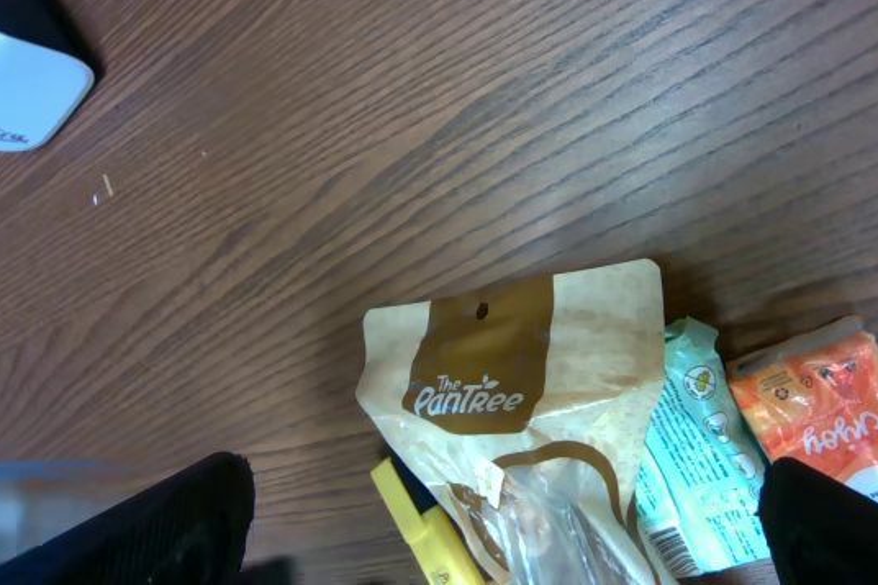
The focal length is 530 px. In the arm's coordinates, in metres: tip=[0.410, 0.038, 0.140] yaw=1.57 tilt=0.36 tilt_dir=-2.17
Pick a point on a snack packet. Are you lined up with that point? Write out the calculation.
Snack packet: pixel (511, 379)
Going straight down, the gripper lands at: (599, 322)
Offset right in the image ≈ -0.031 m
Offset up in the image ≈ -0.024 m
Image right, in the arm's axes = (cos(yaw), sin(yaw)) = (cos(1.57), sin(1.57)) = (0.001, 1.000)
Image up, in the arm's axes = (-sin(yaw), cos(yaw)) = (-1.000, 0.001)
Move = offset right · image right + offset up · image up = -0.031 · (0.001, 1.000) + (-0.024) · (-1.000, 0.001) = (0.024, -0.031) m
New position = tip + move = (0.410, 0.038) + (0.024, -0.031) = (0.434, 0.007) m
Length of the move = √(0.024² + (-0.031)²) = 0.039 m
Lined up (within 0.02 m)? 0.039 ≥ 0.02, so no
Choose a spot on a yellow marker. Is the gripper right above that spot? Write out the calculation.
Yellow marker: pixel (428, 533)
Going straight down, the gripper lands at: (599, 322)
Offset right in the image ≈ -0.081 m
Offset up in the image ≈ -0.120 m
Image right, in the arm's axes = (cos(yaw), sin(yaw)) = (cos(1.57), sin(1.57)) = (0.001, 1.000)
Image up, in the arm's axes = (-sin(yaw), cos(yaw)) = (-1.000, 0.001)
Move = offset right · image right + offset up · image up = -0.081 · (0.001, 1.000) + (-0.120) · (-1.000, 0.001) = (0.120, -0.081) m
New position = tip + move = (0.410, 0.038) + (0.120, -0.081) = (0.530, -0.043) m
Length of the move = √(0.120² + (-0.081)²) = 0.145 m
Lined up (within 0.02 m)? 0.145 ≥ 0.02, so no
